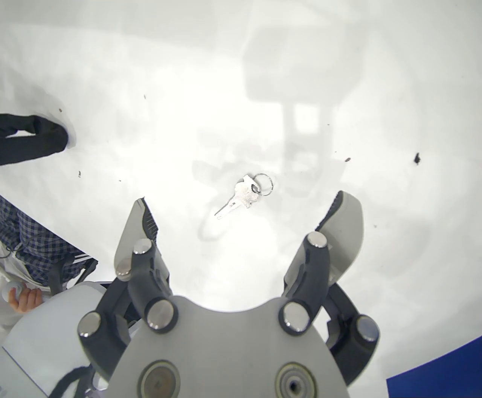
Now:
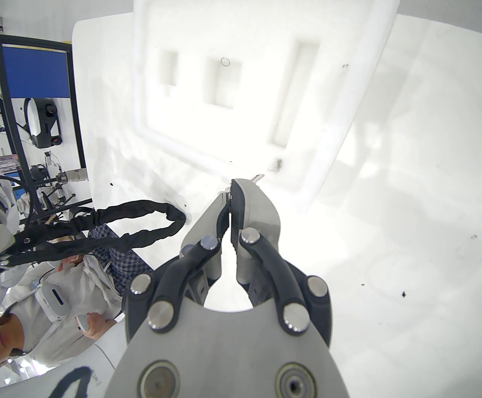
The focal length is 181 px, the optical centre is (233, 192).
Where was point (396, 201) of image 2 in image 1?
out of view
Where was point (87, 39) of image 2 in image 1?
out of view
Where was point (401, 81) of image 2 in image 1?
out of view
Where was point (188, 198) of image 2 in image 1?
[60, 94]
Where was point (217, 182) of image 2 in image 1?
[92, 39]
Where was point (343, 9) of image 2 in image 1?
out of view
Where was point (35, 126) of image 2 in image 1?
out of view
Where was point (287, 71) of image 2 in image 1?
out of view
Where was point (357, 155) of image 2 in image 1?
out of view
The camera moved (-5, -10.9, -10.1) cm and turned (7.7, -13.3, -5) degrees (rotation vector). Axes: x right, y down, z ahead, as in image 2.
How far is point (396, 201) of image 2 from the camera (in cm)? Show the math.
Same point in image 1: out of view, so can't triangulate
Estimated depth ≈ 16.8 cm
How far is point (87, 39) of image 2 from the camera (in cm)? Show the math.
Same point in image 1: out of view, so can't triangulate
Estimated depth ≈ 38.2 cm
